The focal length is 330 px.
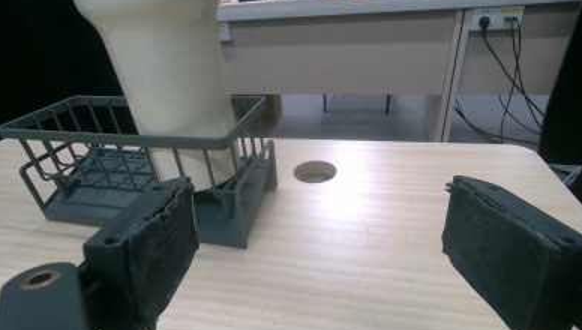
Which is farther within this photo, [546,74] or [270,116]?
[270,116]

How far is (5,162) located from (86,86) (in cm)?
101.1

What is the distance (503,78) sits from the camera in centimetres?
138.2

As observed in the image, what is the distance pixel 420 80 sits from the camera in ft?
4.873

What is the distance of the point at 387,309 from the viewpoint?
0.725ft

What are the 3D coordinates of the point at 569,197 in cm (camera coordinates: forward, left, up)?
(31.0, -26.7, -3.1)

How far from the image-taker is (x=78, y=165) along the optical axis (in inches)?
13.47

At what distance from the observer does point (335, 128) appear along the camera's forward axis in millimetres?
2046

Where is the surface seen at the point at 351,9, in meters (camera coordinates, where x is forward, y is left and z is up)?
(1.349, -0.250, 0.638)

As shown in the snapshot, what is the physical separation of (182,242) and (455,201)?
2.98 inches

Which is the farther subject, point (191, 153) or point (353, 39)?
point (353, 39)

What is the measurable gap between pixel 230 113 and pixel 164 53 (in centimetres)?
7.4

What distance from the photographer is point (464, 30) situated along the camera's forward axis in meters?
1.330

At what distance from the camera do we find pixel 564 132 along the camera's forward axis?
1.140 meters

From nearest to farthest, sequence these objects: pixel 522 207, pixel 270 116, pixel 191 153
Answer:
pixel 522 207 → pixel 191 153 → pixel 270 116

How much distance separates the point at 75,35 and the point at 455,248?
155.8 cm

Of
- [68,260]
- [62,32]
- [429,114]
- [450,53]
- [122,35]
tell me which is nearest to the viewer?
[122,35]

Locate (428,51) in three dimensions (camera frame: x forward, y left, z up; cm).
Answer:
(141.4, -59.3, 48.9)

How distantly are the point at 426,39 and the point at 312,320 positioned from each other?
1.444 metres

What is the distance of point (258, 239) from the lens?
0.960 ft

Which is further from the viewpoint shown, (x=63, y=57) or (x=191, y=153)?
(x=63, y=57)

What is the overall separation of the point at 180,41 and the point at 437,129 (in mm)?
1605

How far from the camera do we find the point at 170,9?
0.667 feet
